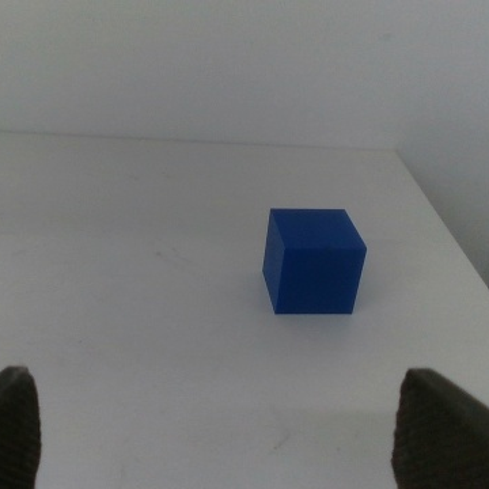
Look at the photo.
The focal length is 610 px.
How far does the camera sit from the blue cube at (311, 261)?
381 mm.
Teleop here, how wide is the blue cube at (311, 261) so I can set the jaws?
67 mm.
